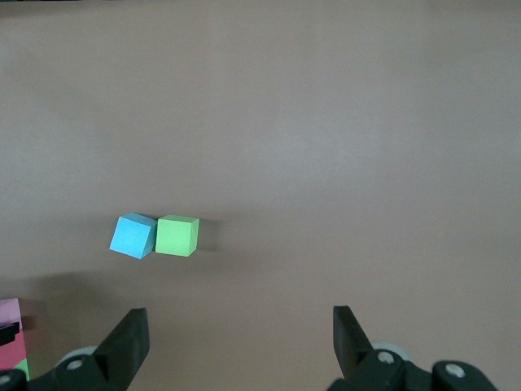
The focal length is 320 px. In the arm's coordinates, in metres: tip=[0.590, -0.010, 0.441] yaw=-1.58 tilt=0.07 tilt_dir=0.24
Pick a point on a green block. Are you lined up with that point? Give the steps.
Green block: pixel (177, 231)
Going straight down, the gripper lands at: (258, 216)
Gap right in the picture: about -0.139 m
Gap up in the picture: about -0.018 m
Picture right, in the arm's axes = (cos(yaw), sin(yaw)) = (cos(-1.58), sin(-1.58)) = (-0.009, -1.000)
Picture up, in the arm's axes = (-sin(yaw), cos(yaw)) = (1.000, -0.009)
Move = gap right * picture right + gap up * picture up = -0.139 * (-0.009, -1.000) + (-0.018) * (1.000, -0.009) = (-0.017, 0.139) m
Target = tip + move = (0.590, -0.010) + (-0.017, 0.139) = (0.573, 0.129) m
Distance to move = sqrt((-0.017)^2 + 0.139^2) = 0.140 m
Lined up (within 0.02 m)? 0.140 >= 0.02, so no
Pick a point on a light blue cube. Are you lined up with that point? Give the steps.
Light blue cube: pixel (136, 230)
Going straight down, the gripper lands at: (258, 216)
Gap right in the picture: about -0.212 m
Gap up in the picture: about -0.014 m
Picture right, in the arm's axes = (cos(yaw), sin(yaw)) = (cos(-1.58), sin(-1.58)) = (-0.009, -1.000)
Picture up, in the arm's axes = (-sin(yaw), cos(yaw)) = (1.000, -0.009)
Move = gap right * picture right + gap up * picture up = -0.212 * (-0.009, -1.000) + (-0.014) * (1.000, -0.009) = (-0.012, 0.212) m
Target = tip + move = (0.590, -0.010) + (-0.012, 0.212) = (0.578, 0.202) m
Distance to move = sqrt((-0.012)^2 + 0.212^2) = 0.212 m
Lined up (within 0.02 m)? 0.212 >= 0.02, so no
